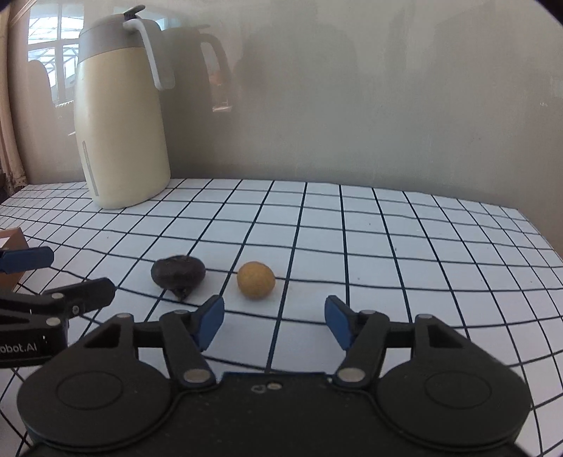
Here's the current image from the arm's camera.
Could you figure out which of pixel (x=257, y=29) and pixel (x=463, y=250) is farther away?
Answer:
pixel (x=257, y=29)
Let me know the depth of the yellow fruit at pixel (x=256, y=280). [centimetres]
Answer:
17.7
Tell me the distance from the viewpoint to pixel (x=406, y=102). [centimetres]
Answer:
29.7
How far from the camera would you say pixel (x=180, y=144) is? [centimetres]
Answer:
39.5
In terms of distance from the camera, does pixel (x=305, y=142) exceed pixel (x=112, y=141)?
Answer:
yes
